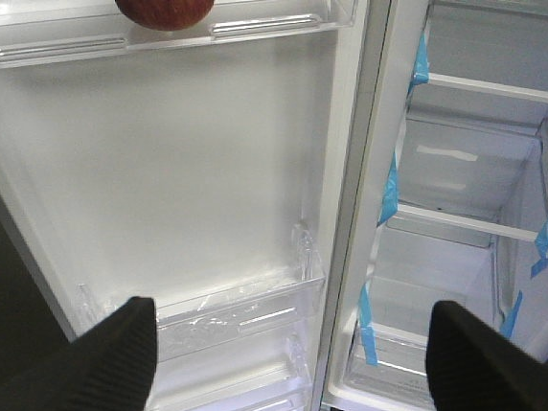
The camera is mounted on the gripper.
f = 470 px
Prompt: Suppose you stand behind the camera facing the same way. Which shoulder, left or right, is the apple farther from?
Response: Right

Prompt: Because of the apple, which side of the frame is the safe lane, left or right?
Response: Right

